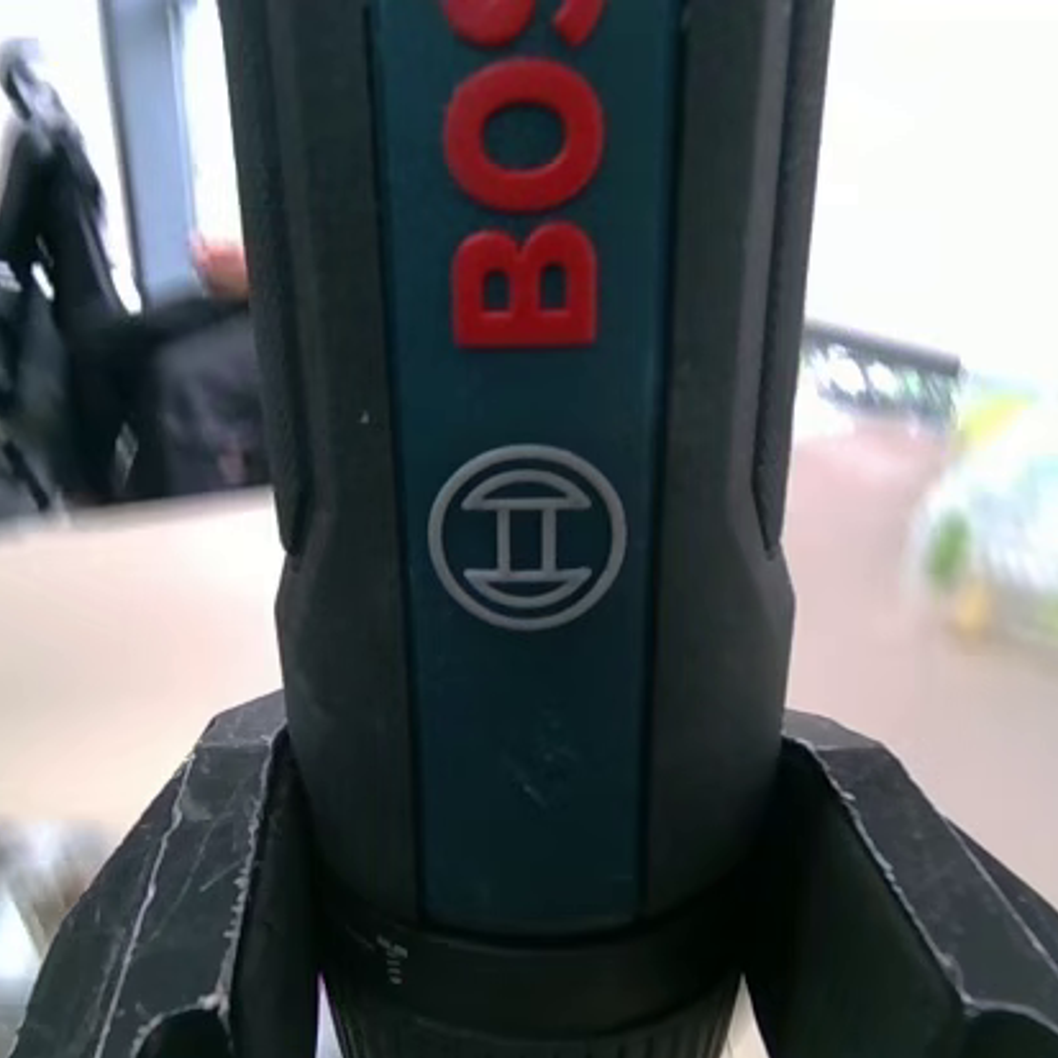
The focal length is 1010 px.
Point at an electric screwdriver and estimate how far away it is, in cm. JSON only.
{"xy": [531, 211], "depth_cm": 5.6}
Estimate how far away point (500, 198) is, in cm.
5.6
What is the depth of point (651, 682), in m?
0.064
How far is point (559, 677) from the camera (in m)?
0.063
